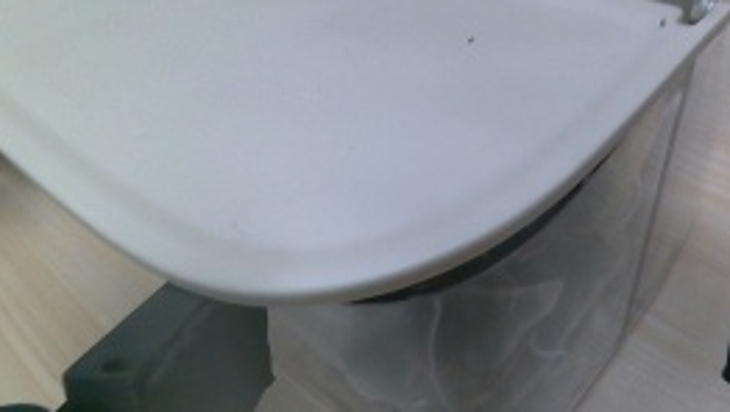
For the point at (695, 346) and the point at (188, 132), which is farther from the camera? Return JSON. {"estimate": "point at (695, 346)"}
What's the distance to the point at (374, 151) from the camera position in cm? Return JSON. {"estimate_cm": 10.6}
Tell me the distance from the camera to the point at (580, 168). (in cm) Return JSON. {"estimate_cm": 9.0}
